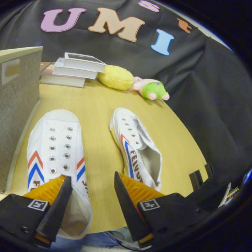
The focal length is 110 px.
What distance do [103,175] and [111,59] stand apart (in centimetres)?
82.6

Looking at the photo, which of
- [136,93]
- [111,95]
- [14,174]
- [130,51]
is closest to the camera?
[14,174]

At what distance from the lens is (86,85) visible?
38.5cm

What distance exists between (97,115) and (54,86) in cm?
18.6

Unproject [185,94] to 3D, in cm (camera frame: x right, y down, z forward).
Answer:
(59.6, -34.5, 96.2)

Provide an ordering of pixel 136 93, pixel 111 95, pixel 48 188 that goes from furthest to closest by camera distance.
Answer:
pixel 136 93, pixel 111 95, pixel 48 188

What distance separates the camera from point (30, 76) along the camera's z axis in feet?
0.431

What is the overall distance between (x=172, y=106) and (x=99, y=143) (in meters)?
1.056

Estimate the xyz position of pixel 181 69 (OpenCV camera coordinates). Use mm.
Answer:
(555, -581, 835)

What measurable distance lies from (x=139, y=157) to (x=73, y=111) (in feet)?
0.672

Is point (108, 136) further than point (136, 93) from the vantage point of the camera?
No

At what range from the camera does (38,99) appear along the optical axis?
22.1 centimetres

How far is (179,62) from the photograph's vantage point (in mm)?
787

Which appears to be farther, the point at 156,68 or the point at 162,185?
the point at 156,68

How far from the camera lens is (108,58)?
27.08 inches

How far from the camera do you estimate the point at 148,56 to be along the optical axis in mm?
721

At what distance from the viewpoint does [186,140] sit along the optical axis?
0.490m

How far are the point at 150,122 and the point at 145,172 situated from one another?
0.883ft

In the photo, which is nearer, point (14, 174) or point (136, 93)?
point (14, 174)

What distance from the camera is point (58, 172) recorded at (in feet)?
0.353

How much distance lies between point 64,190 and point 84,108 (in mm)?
258

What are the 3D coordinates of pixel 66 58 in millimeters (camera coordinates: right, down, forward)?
(-174, -262, 282)

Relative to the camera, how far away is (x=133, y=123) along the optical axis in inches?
10.19
